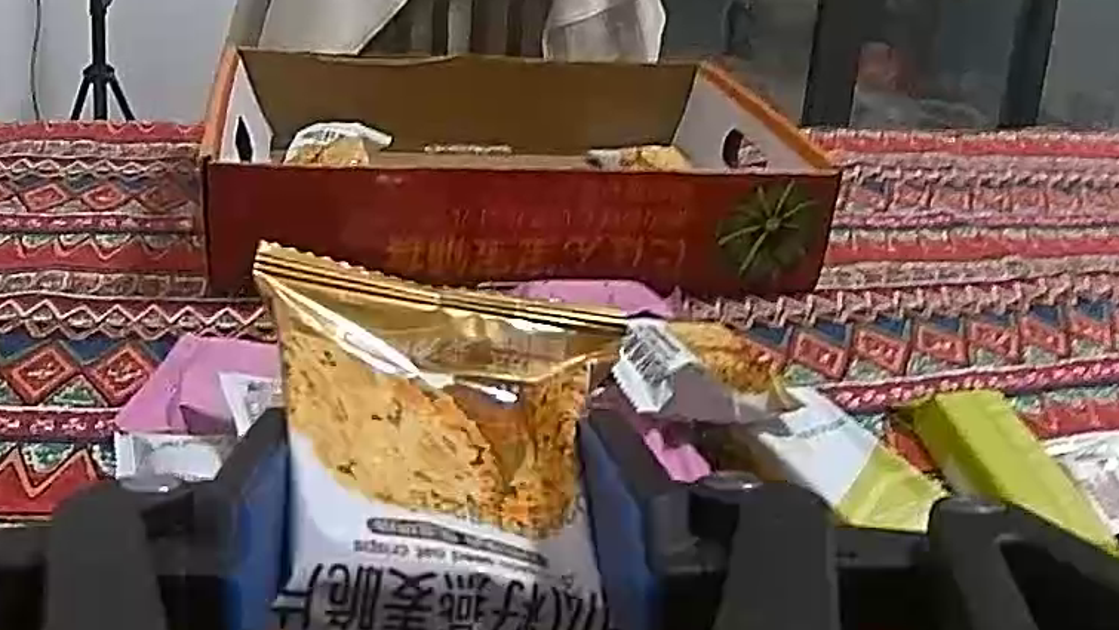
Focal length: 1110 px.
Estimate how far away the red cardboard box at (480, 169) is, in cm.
56.0
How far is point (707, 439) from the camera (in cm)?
40.5
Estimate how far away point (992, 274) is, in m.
0.60
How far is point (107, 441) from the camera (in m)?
0.41
